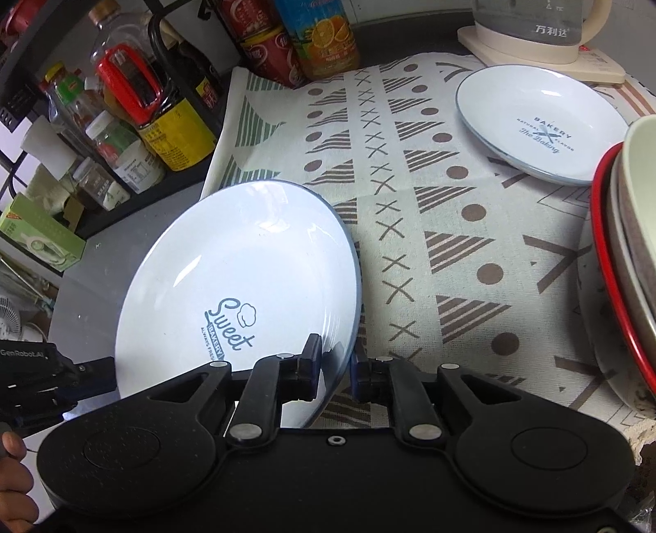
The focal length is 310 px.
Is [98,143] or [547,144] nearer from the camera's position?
[547,144]

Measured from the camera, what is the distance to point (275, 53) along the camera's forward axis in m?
0.311

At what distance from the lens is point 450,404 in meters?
0.072

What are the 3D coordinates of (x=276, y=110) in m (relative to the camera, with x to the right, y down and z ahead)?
(-0.071, -0.193, 0.326)

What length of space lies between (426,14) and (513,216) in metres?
0.349

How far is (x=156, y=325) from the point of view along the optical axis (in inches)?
7.81

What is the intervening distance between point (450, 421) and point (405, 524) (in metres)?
0.041

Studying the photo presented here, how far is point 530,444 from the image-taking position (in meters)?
0.045

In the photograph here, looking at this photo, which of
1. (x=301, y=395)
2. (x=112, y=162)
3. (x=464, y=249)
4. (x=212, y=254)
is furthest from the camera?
(x=112, y=162)

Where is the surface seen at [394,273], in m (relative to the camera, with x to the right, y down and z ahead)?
(0.038, 0.001, 0.194)

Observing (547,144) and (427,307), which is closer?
(427,307)

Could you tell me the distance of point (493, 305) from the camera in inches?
6.53

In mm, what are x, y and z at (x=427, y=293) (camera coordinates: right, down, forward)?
(57, 14, 182)

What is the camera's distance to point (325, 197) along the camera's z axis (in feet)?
0.790

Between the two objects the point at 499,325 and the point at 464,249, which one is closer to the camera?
the point at 499,325

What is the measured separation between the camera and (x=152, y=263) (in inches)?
8.05

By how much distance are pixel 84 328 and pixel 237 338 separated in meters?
0.283

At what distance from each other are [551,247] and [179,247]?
264 mm

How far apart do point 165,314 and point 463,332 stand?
0.675 feet

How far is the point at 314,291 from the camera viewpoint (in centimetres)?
17.4

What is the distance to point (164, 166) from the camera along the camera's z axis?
34.5cm

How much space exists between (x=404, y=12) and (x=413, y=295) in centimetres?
41.2

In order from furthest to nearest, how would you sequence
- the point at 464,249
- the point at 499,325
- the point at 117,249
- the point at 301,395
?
the point at 117,249, the point at 464,249, the point at 499,325, the point at 301,395
